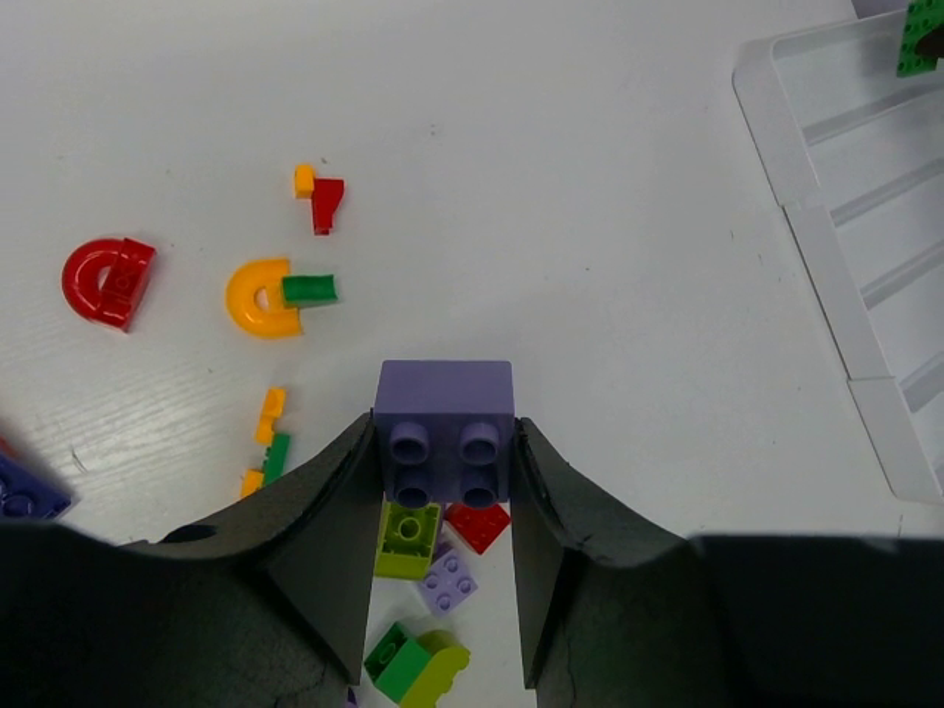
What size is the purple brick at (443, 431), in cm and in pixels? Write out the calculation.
Real size ~ 3.4 cm
Opposite edges: (443, 362), (443, 500)
Size in the image = 500 - 362 = 138 px
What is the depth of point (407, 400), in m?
0.131
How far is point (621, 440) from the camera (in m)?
0.436
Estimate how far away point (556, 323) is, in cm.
42.6
